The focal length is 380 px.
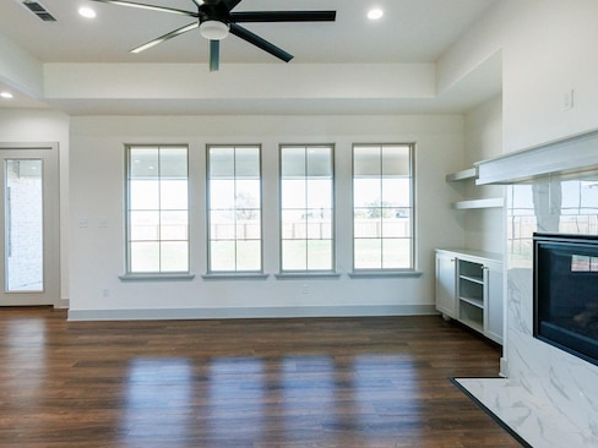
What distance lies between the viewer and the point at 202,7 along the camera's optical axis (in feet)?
8.48

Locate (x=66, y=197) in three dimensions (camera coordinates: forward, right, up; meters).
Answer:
(5.87, -3.58, 0.40)

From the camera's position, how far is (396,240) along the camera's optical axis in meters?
5.46

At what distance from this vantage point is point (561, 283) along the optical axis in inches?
106

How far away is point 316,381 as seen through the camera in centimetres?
318

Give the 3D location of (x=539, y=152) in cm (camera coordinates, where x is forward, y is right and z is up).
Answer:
(248, 154, 46)

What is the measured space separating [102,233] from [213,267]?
5.17 feet

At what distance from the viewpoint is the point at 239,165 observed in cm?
535

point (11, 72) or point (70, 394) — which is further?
point (11, 72)

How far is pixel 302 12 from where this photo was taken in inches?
104

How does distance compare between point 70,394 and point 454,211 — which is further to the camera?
point 454,211

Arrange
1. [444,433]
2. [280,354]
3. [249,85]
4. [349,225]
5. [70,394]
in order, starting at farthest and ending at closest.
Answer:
[349,225] > [249,85] > [280,354] > [70,394] > [444,433]

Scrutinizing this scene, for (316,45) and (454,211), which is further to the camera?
(454,211)

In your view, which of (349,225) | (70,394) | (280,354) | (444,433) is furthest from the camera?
(349,225)

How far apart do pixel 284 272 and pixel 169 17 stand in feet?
10.8

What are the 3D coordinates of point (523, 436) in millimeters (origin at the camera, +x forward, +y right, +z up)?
(2387, 1392, -1317)

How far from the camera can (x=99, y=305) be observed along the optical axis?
17.0 feet

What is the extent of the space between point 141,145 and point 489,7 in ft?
14.3

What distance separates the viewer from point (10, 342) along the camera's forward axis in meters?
4.26

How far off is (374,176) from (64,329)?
451 centimetres

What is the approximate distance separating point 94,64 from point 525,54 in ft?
14.5

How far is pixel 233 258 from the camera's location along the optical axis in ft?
17.6

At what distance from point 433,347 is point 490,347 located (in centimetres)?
60
